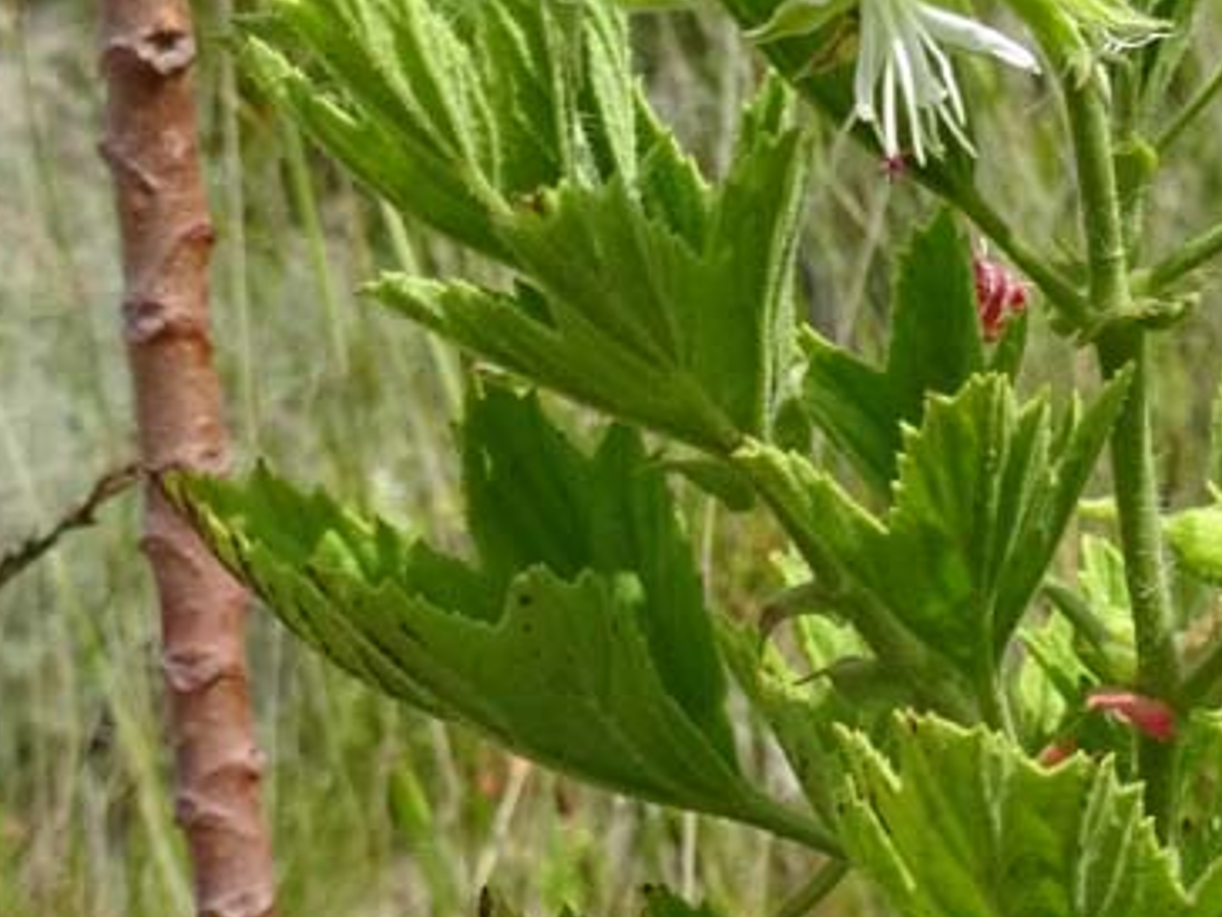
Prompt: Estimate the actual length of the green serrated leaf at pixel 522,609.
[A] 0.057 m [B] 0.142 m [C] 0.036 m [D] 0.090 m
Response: A

